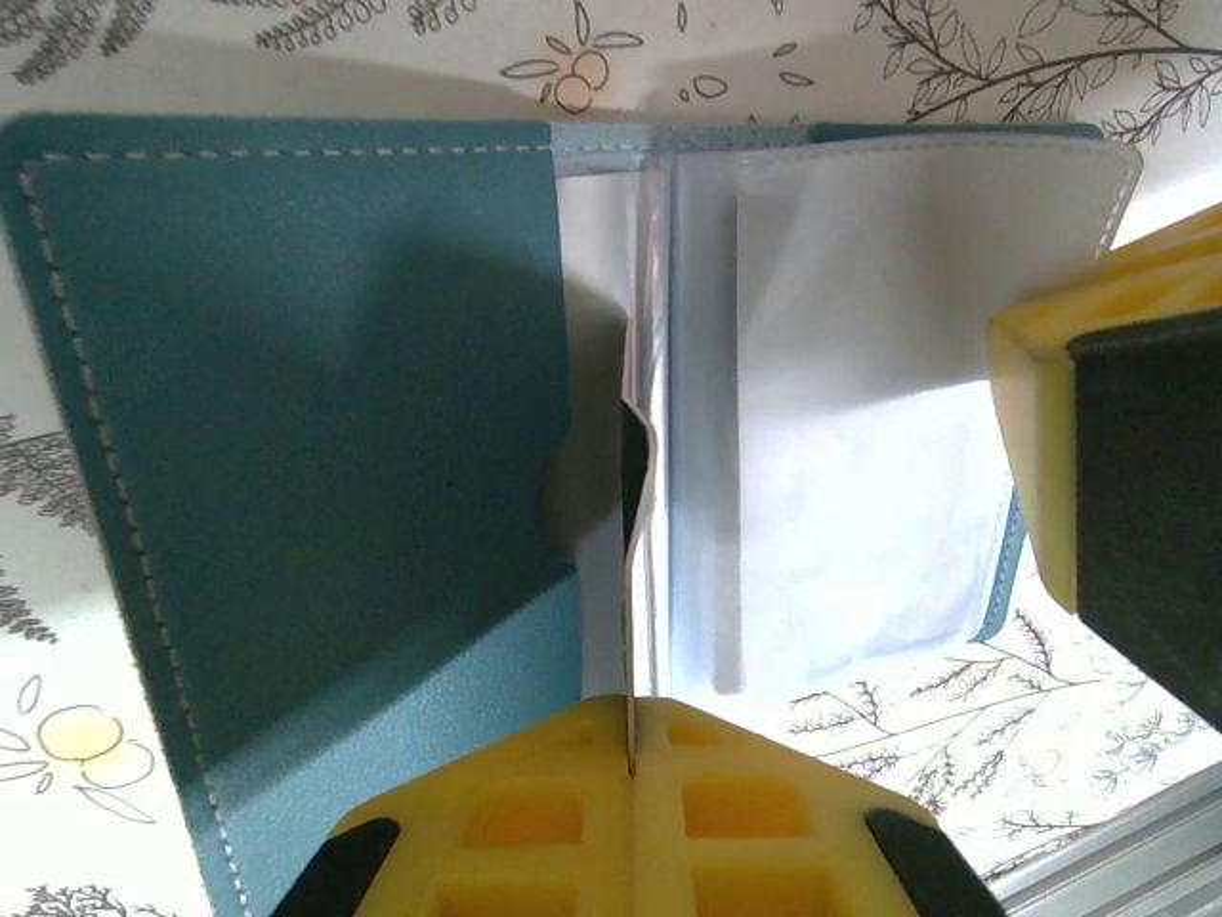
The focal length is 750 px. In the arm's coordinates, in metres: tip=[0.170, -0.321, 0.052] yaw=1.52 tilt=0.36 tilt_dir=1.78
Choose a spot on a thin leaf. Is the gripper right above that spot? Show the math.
Thin leaf: at (107, 801)
Spot straight below the gripper: (563, 606)
Offset right in the image ≈ -0.073 m
Offset up in the image ≈ -0.026 m
Image right, in the arm's axes = (cos(yaw), sin(yaw)) = (cos(1.52), sin(1.52)) = (0.051, 0.999)
Image up, in the arm's axes = (-sin(yaw), cos(yaw)) = (-0.999, 0.051)
Move = offset right * image right + offset up * image up = -0.073 * (0.051, 0.999) + (-0.026) * (-0.999, 0.051) = (0.022, -0.074) m
Goal = tip + move = (0.170, -0.321) + (0.022, -0.074) = (0.192, -0.395) m
Distance to move = sqrt(0.022^2 + (-0.074)^2) = 0.077 m
Lined up (within 0.02 m)? 0.077 >= 0.02, so no
